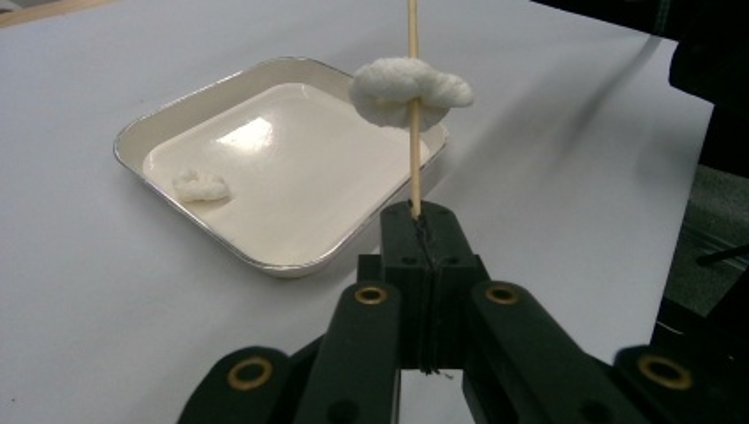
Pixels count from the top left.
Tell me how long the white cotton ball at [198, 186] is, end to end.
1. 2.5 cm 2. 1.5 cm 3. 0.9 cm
1. 2.5 cm
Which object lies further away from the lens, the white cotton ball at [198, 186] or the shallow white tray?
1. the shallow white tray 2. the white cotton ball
1. the shallow white tray
